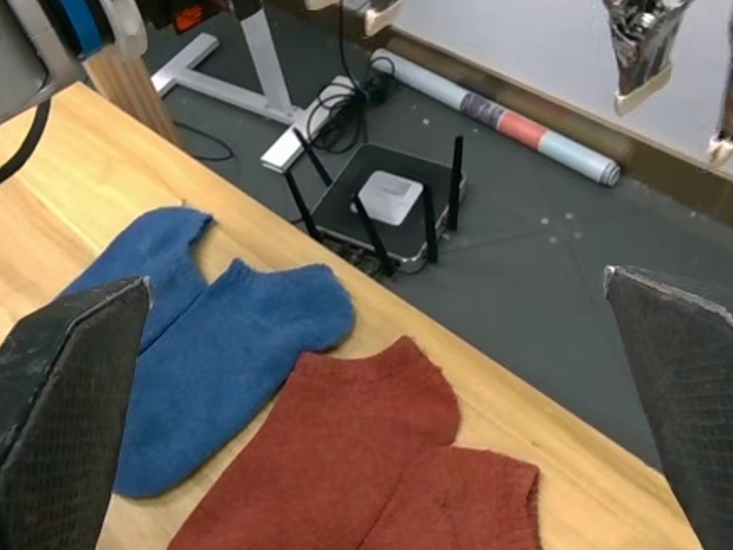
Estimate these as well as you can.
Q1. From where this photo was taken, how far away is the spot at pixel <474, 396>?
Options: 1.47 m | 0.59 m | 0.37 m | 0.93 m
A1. 0.37 m

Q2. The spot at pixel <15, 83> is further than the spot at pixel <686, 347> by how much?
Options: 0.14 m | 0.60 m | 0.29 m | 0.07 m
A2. 0.14 m

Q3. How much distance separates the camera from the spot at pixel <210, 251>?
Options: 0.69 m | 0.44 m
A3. 0.44 m

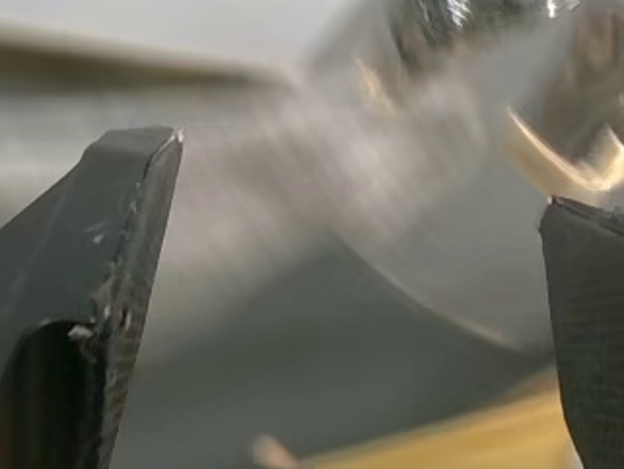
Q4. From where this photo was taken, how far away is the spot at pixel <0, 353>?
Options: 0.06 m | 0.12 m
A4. 0.06 m

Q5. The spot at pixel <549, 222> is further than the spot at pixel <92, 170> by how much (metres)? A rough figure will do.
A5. 0.03 m

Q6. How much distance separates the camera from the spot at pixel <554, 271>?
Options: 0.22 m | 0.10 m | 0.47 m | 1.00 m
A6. 0.10 m

